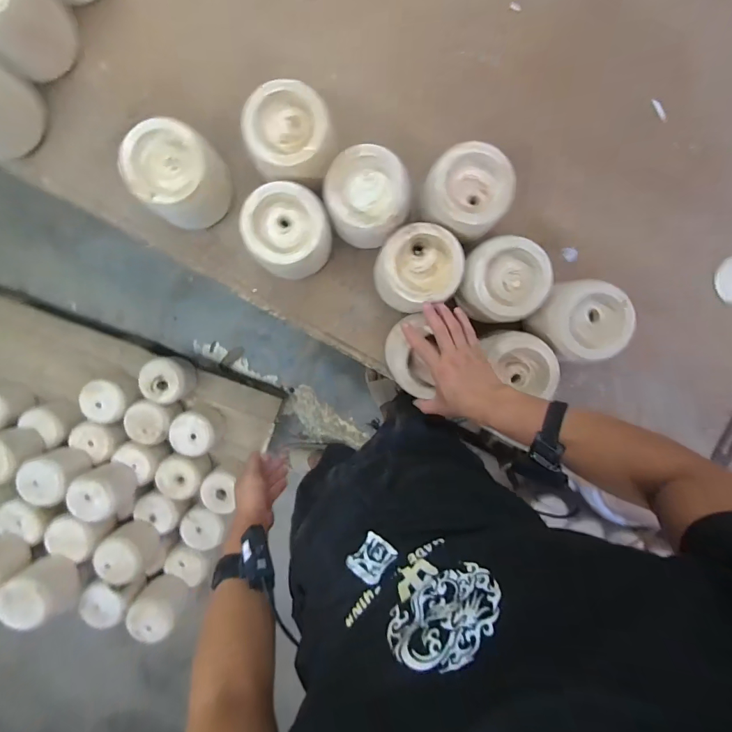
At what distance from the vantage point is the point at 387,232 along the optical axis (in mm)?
601

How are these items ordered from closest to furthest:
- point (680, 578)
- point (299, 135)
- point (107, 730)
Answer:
point (680, 578) < point (299, 135) < point (107, 730)

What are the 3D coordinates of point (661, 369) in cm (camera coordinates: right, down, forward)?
(52.3, 0.7, 70.1)

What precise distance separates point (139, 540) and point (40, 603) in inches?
9.56

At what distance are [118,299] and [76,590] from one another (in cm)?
85.8

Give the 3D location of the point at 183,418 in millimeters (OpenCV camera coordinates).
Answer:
(-526, 152, 1144)

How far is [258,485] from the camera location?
624mm

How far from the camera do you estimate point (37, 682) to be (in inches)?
59.24

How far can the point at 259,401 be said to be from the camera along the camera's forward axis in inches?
49.12

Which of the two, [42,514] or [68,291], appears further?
[68,291]

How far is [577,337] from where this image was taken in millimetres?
614

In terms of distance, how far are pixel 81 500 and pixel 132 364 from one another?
41.1cm

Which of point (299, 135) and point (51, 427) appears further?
point (51, 427)

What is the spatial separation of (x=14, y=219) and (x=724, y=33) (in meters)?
1.91

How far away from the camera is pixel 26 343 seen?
1.18 m

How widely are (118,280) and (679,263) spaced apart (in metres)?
1.49

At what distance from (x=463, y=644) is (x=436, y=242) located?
0.52m

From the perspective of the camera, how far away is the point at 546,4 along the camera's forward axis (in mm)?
669

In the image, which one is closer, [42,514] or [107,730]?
[42,514]

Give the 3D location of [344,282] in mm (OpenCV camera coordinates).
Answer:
(-39, -148, 703)

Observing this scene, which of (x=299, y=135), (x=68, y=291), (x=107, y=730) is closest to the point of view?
(x=299, y=135)

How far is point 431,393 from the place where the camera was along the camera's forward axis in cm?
61.8

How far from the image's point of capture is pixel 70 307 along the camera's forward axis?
130.5 cm
